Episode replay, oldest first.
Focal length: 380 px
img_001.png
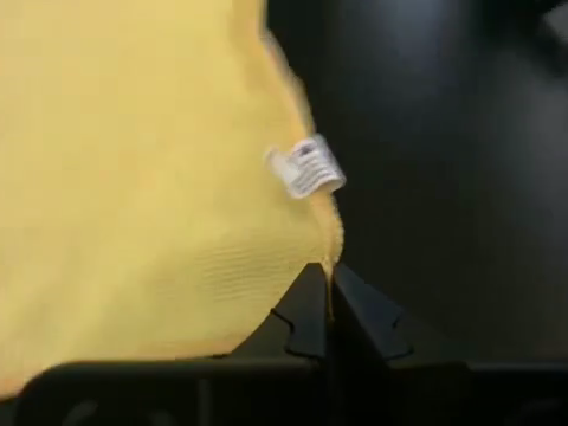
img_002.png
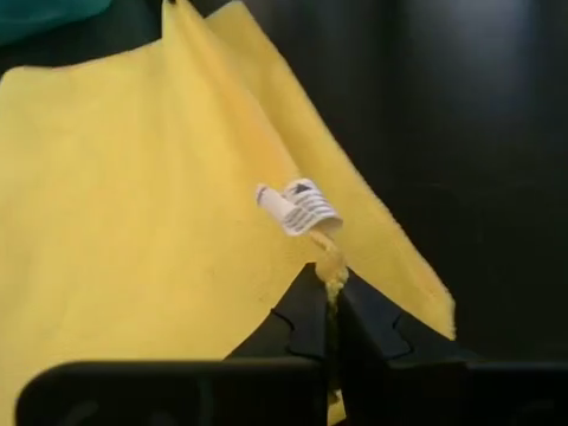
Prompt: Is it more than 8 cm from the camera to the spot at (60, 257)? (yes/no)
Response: Yes.

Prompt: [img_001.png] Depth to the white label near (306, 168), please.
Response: 13.3 cm.

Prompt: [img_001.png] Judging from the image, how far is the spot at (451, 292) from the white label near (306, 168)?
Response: 6.9 cm.

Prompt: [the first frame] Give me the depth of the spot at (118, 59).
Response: 17.4 cm.

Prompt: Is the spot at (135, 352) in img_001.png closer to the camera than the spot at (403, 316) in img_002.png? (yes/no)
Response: No.

